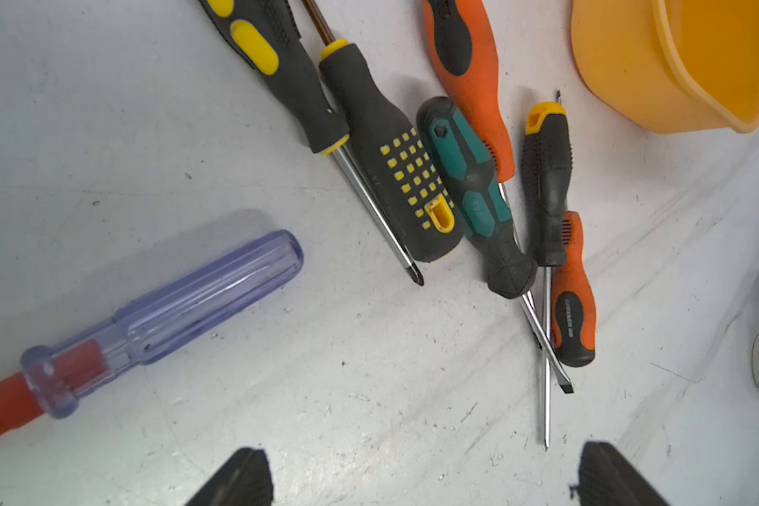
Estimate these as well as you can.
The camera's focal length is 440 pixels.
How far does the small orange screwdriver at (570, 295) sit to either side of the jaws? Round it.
Right by 9 cm
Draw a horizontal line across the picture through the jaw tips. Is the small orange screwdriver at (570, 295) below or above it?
Above
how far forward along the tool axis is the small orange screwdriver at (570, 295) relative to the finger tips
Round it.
14 cm
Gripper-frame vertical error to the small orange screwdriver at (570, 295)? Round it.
Down by 6 cm
